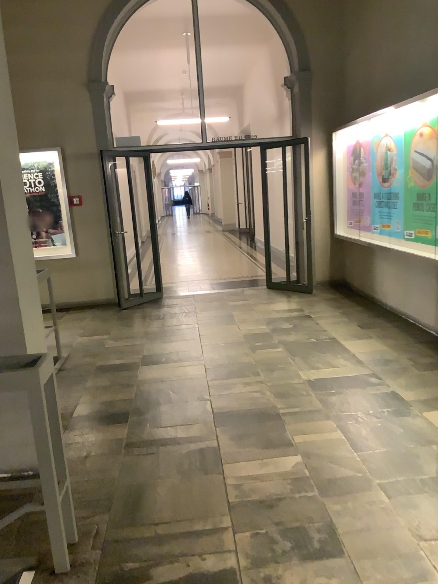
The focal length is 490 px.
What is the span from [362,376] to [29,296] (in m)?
2.54

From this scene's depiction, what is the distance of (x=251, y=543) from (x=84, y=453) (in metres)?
1.25

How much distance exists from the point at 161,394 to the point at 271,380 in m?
0.86

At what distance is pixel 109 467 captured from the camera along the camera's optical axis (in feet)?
9.06

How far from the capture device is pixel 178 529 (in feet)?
7.31

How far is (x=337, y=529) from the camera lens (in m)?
2.15

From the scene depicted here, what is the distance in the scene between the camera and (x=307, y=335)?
16.1 feet

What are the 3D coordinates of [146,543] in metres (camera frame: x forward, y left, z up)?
(2.15, 0.32, -1.14)

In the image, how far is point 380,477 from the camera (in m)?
2.50

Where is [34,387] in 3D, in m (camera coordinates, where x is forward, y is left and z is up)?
(2.02, 0.76, -0.42)

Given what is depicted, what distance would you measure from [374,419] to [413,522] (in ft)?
3.21

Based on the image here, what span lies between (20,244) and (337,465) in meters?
2.09

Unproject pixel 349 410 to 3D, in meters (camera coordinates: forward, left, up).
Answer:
(3.26, -0.87, -0.84)

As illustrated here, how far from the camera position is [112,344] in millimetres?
4957

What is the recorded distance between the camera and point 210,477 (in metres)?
2.62

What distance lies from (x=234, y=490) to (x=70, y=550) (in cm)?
82

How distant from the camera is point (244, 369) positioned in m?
4.11

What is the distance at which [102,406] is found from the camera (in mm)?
3580
